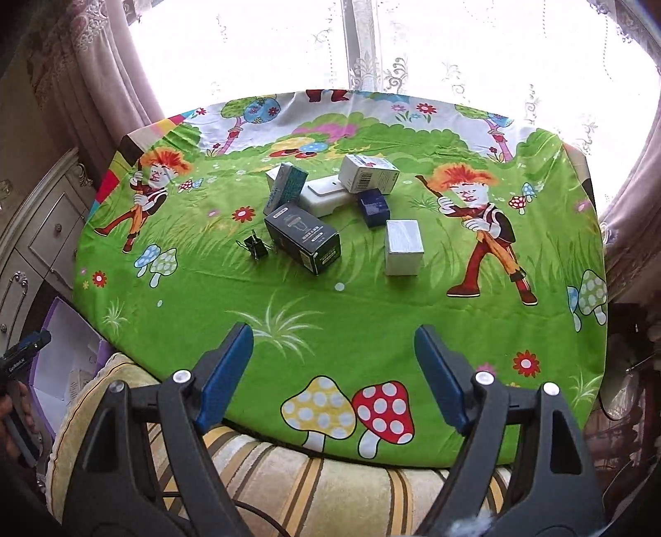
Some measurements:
- depth from camera for the green cartoon tablecloth at (330, 305)
Use mm. A rough figure will do. Number only.
= 252
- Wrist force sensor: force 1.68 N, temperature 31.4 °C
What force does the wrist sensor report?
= 1.68 N
- Quick one: depth of the surface at (283, 408) (mm)? A rough figure will do. Number only.
= 192
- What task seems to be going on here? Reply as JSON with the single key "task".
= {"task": "picking up small items from a table, perhaps to sort or put away"}
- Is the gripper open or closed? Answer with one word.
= Open
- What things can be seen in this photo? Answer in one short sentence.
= Several small boxes and a small black object sit on a green cartoon tablecloth, with a striped cushion, curtains, a cabinet and a purple bin around it.
- Need the closer of the dark blue box at (374, 208) and the surface at (210, 329) to the camera.
= surface at (210, 329)
- What is the distance between the camera and the surface at (412, 259) (mm)? A rough figure will do. Number only.
= 243
